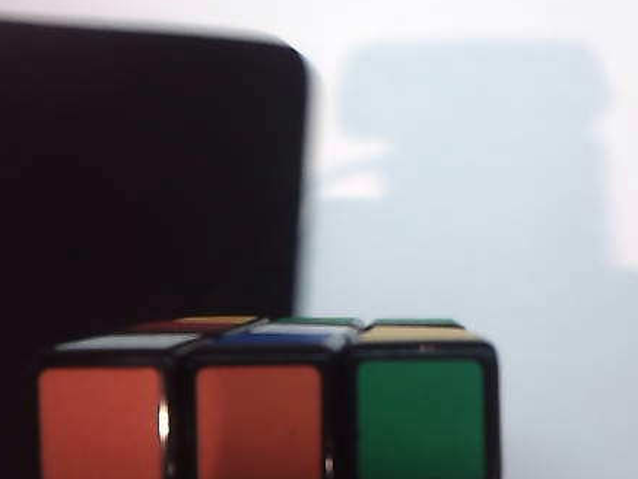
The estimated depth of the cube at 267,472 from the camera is 80mm.
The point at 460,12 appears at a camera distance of 223mm.
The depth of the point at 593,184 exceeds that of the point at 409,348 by 136mm.
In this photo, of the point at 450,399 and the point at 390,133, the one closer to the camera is the point at 450,399.
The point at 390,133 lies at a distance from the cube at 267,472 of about 164mm.
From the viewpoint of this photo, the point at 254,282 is 233mm away.
